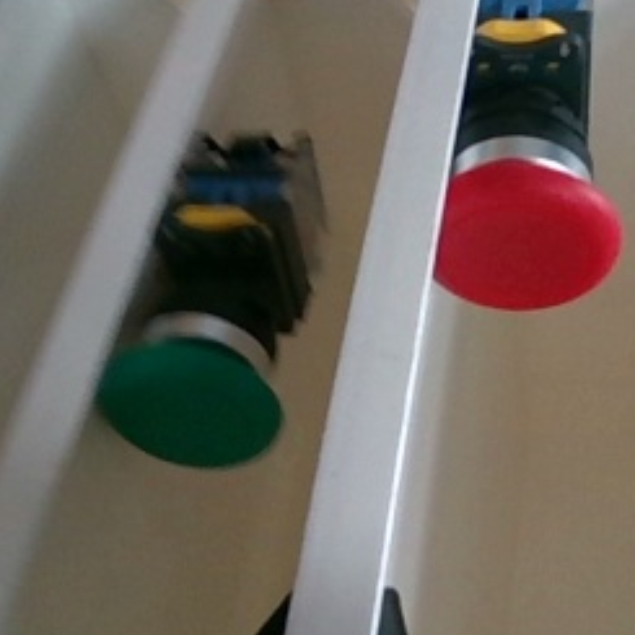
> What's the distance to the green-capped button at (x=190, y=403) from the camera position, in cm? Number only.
20.9
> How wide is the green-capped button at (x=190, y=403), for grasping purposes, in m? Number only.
0.038
